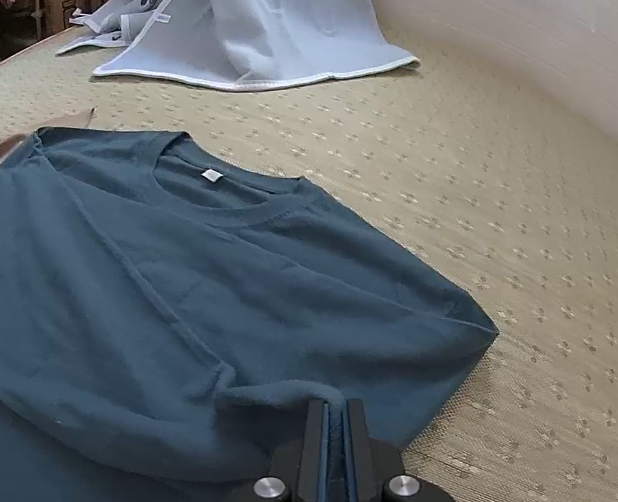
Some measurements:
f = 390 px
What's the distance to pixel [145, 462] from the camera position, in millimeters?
164 mm
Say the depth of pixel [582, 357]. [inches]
10.8 in
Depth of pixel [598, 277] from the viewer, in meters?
0.350 m
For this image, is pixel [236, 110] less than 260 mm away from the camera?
Nope
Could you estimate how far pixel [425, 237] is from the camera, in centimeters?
34.5 cm
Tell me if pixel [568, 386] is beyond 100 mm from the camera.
Yep
